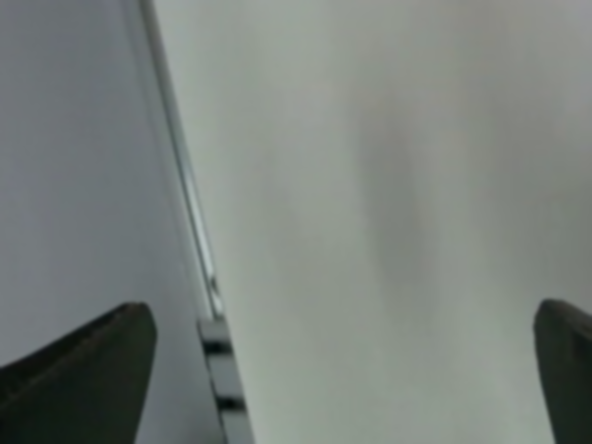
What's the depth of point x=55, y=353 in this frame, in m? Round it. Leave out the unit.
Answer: 0.11
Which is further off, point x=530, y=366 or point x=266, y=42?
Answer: point x=266, y=42
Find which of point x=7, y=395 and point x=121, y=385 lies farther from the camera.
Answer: point x=121, y=385
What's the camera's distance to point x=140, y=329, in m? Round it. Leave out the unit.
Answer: 0.14
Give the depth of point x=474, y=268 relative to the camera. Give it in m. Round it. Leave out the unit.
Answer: 0.22
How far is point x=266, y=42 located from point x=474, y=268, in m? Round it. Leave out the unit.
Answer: 0.12
